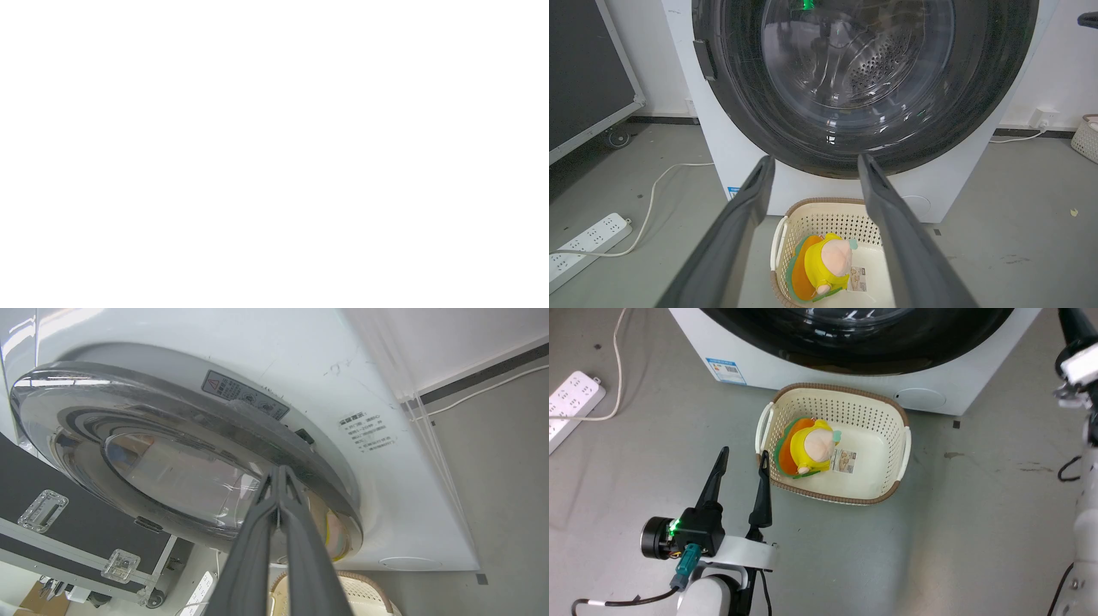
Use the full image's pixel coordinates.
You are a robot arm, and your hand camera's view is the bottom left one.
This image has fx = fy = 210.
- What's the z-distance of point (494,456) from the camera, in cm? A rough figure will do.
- 49 cm.
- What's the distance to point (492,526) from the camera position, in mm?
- It's roughly 423 mm from the lens.
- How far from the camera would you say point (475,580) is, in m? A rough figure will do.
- The depth is 0.40 m.
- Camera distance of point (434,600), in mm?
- Maybe 421 mm.
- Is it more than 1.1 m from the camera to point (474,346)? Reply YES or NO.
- NO.
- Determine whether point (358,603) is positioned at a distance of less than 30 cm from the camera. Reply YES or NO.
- NO.
